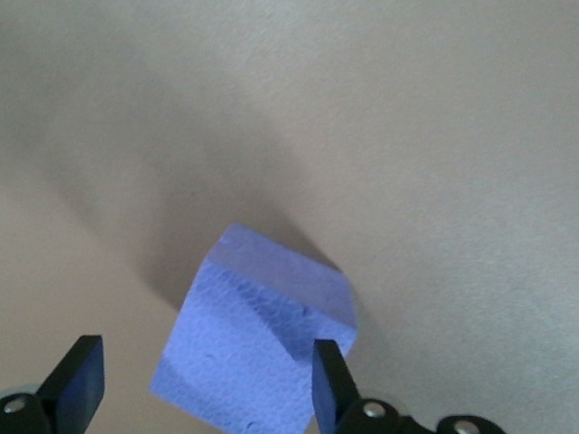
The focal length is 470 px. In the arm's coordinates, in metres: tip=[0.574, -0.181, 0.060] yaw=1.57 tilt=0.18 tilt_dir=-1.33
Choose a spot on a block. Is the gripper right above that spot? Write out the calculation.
Block: at (234, 364)
Going straight down, the gripper lands at: (211, 363)
Offset right in the image ≈ 0.009 m
Offset up in the image ≈ 0.000 m
Image right, in the arm's axes = (cos(yaw), sin(yaw)) = (cos(1.57), sin(1.57)) = (0.001, 1.000)
Image up, in the arm's axes = (-sin(yaw), cos(yaw)) = (-1.000, 0.001)
Move = offset right × image right + offset up × image up = 0.009 × (0.001, 1.000) + 0.000 × (-1.000, 0.001) = (0.000, 0.009) m
Goal = tip + move = (0.574, -0.181) + (0.000, 0.009) = (0.574, -0.172) m
Distance to move = √(0.000² + 0.009²) = 0.009 m
Lined up (within 0.02 m)? 0.009 < 0.02, so yes
